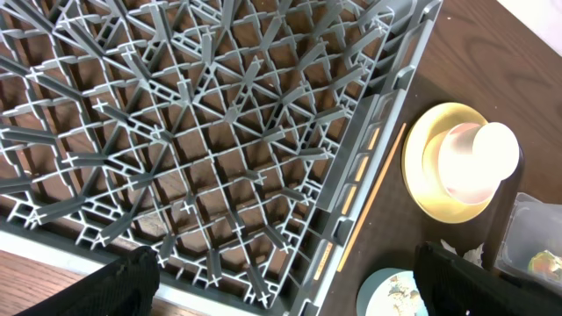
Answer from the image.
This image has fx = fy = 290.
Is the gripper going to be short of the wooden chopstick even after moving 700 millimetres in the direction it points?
nope
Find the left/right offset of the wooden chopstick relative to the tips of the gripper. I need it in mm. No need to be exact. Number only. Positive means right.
172
